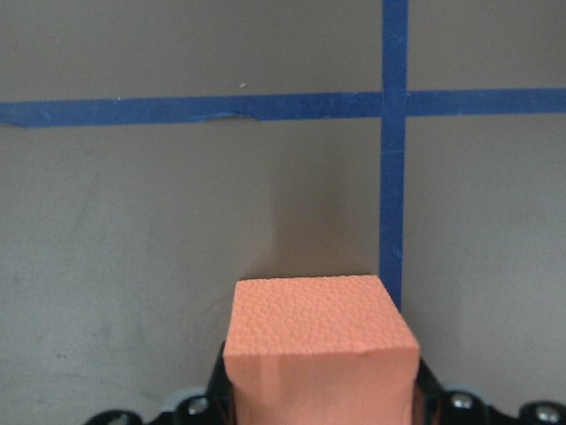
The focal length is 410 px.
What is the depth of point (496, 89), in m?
0.164
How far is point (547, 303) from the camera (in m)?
0.184
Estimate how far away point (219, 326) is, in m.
0.181
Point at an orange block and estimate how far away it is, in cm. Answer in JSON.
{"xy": [321, 350], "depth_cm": 12.1}
